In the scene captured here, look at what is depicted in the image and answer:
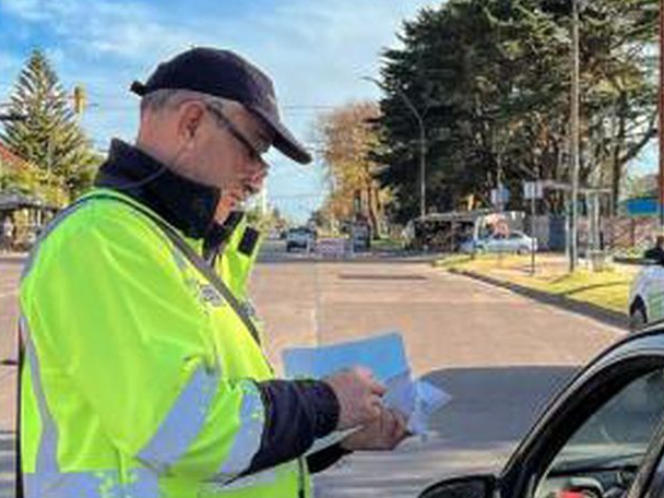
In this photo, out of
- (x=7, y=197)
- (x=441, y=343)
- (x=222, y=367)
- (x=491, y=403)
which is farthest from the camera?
(x=7, y=197)

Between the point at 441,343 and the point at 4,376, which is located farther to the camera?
the point at 441,343

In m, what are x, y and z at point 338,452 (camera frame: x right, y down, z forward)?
(0.01, 0.41, 2.56)

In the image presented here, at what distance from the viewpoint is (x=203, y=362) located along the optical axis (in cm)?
209

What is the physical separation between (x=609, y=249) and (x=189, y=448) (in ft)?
169

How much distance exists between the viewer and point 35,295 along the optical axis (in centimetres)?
217

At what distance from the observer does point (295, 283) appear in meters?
31.7

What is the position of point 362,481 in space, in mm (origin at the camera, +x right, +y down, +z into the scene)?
(181, 1381, 7476)

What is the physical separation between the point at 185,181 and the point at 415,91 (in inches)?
2767

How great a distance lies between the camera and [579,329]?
18072 mm

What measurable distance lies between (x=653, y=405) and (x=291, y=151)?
0.85m

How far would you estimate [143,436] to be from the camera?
203 centimetres

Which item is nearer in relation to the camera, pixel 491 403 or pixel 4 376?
pixel 491 403

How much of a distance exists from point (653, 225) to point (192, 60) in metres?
65.3

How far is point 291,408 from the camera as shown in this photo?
7.11ft

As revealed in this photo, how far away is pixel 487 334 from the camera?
17042mm

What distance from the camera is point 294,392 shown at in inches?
86.7

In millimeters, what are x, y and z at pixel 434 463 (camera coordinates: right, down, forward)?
(646, 1355, 7903)

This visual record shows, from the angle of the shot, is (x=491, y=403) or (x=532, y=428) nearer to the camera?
(x=532, y=428)

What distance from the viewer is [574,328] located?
59.9 ft

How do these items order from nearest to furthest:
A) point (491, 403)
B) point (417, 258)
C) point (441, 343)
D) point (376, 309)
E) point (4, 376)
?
point (491, 403), point (4, 376), point (441, 343), point (376, 309), point (417, 258)

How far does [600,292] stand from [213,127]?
22.7m

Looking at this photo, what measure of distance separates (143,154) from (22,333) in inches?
15.5
